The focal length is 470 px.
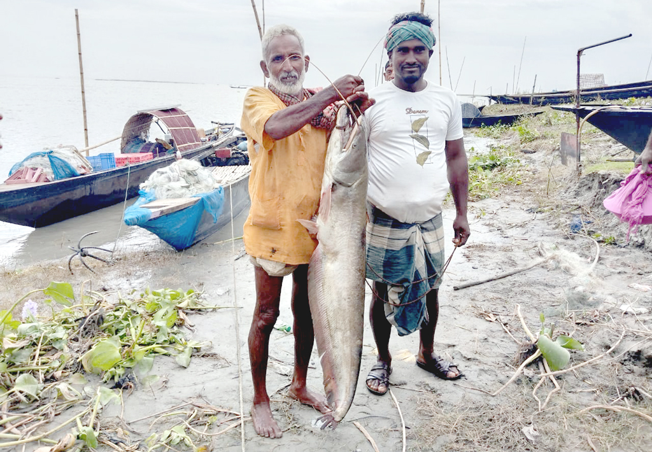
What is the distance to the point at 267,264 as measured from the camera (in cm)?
249

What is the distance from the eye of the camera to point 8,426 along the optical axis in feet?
8.66

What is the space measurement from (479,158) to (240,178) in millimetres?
5379

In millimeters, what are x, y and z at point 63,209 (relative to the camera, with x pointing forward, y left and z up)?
(10852, 6026, 373)

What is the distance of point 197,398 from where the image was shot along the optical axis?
3.02m

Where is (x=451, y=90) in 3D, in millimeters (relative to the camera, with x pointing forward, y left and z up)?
(2836, -750, 811)

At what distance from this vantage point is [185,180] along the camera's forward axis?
8125 millimetres

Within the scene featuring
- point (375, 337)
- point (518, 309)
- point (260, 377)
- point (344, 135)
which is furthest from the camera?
point (518, 309)

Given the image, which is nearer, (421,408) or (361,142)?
(361,142)

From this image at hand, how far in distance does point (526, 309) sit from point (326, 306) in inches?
101

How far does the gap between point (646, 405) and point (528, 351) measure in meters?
0.75

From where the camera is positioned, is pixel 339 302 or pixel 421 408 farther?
pixel 421 408

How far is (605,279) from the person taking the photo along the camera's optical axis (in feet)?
15.1

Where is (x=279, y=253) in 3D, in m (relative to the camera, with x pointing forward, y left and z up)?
(2.46, 0.24, -0.14)

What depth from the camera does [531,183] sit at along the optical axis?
8922mm

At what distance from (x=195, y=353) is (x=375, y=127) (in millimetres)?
2201

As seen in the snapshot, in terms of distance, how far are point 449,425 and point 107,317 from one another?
2.71 m

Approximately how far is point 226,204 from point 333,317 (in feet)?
23.2

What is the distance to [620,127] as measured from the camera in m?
5.53

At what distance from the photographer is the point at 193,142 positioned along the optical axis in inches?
531

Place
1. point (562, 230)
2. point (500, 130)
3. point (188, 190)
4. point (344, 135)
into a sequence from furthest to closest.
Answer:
point (500, 130) → point (188, 190) → point (562, 230) → point (344, 135)

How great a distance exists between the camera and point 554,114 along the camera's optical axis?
51.4ft

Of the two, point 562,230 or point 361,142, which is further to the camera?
point 562,230
